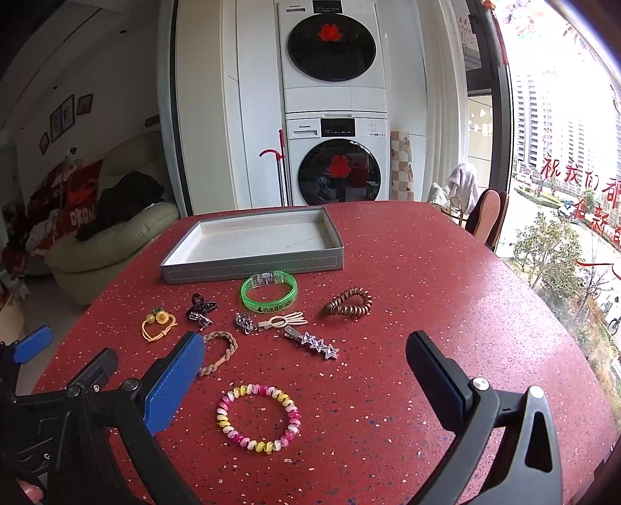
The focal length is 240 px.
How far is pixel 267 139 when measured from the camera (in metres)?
1.267

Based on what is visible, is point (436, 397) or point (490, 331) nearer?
point (436, 397)

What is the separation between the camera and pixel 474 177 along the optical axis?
76.5 centimetres

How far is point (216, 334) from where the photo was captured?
250 millimetres

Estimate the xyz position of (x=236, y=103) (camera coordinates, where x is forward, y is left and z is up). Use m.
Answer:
(1.102, 0.384, 0.927)

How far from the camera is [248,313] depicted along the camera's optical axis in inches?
11.28

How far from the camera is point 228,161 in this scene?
1.046 m

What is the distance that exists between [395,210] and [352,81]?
3.272 feet

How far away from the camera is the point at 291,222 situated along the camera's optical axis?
0.529 m

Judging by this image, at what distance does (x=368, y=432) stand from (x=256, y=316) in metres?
0.183

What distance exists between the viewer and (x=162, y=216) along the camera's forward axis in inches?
40.61

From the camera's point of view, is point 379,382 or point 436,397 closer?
point 436,397

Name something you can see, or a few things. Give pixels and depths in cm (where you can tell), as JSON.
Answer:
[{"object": "braided bracelet", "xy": [220, 350]}, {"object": "star clip", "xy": [316, 345], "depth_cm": 22.7}, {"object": "green bangle", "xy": [269, 291]}, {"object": "chair", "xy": [487, 218], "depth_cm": 69.4}, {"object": "yellow flower tie", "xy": [158, 325]}, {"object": "pink-yellow bead bracelet", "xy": [259, 417]}]

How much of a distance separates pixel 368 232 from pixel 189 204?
1061 millimetres

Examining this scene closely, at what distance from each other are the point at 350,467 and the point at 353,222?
47.6cm

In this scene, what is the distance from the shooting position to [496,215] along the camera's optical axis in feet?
2.234

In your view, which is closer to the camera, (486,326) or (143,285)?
(486,326)

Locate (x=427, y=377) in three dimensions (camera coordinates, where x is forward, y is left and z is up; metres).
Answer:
(0.082, -0.051, -0.046)
